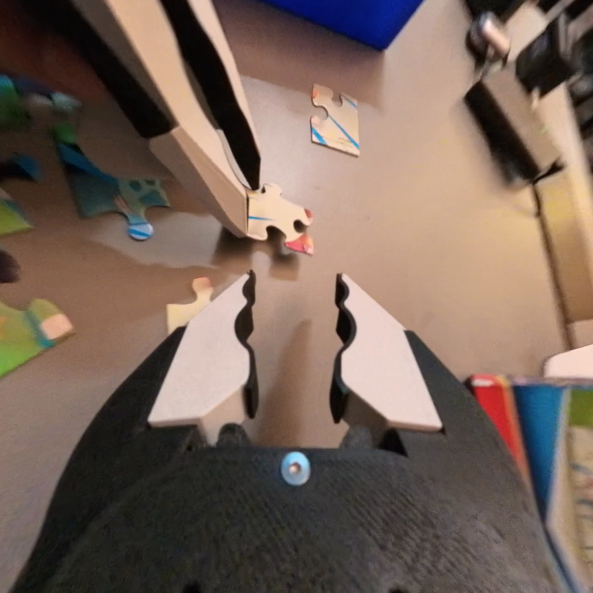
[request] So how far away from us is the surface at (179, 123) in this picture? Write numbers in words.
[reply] eighty-four millimetres
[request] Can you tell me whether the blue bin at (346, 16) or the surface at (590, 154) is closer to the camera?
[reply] the blue bin at (346, 16)
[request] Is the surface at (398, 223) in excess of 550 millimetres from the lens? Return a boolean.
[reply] false
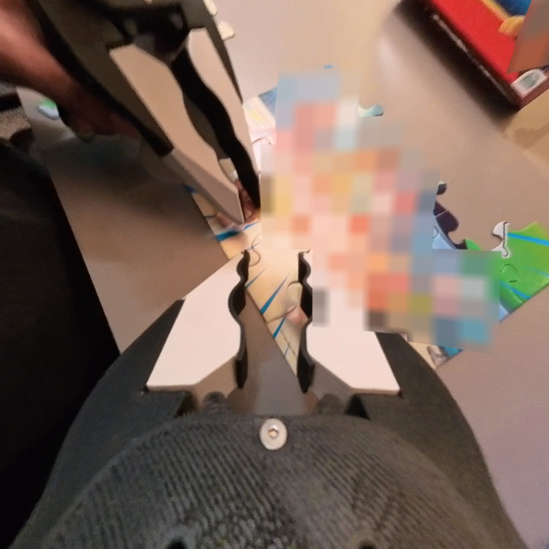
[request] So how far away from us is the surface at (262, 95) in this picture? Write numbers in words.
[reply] two hundred ten millimetres
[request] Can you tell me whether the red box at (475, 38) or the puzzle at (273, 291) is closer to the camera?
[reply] the puzzle
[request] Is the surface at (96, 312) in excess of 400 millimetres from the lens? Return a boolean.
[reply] false
